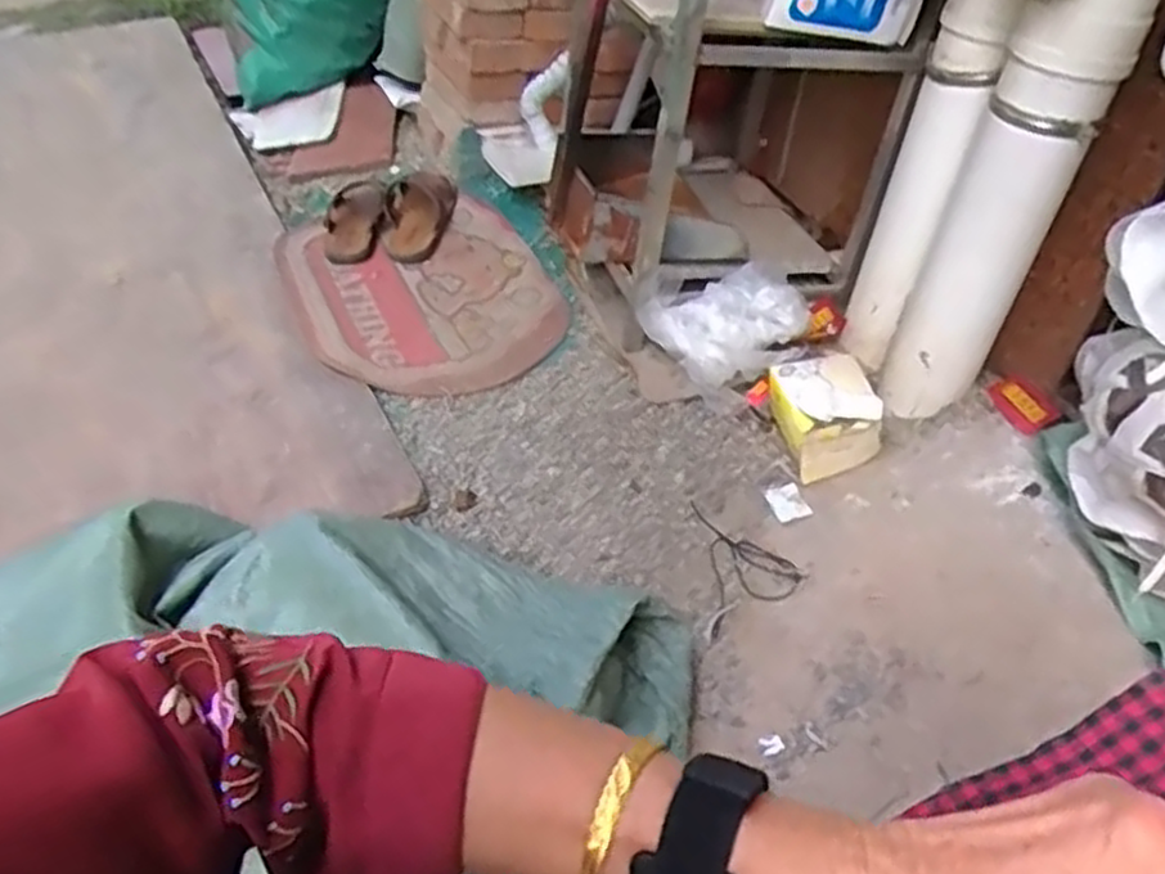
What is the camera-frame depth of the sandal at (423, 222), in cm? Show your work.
Opposite edges: (419, 171), (419, 262)
Actual size across the view ≈ 15.9 cm
Size in the image = 262 − 171 = 91 px
Focal length ≈ 910 px
Depth = focal length × actual size / size in the image = 910 × 15.9 / 91 = 159.0 cm
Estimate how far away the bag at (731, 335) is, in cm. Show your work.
Opposite edges: (636, 316), (809, 316)
Actual size across the view ≈ 24.0 cm
Size in the image = 809 − 636 = 173 px
Depth = focal length × actual size / size in the image = 910 × 24.0 / 173 = 126.2 cm
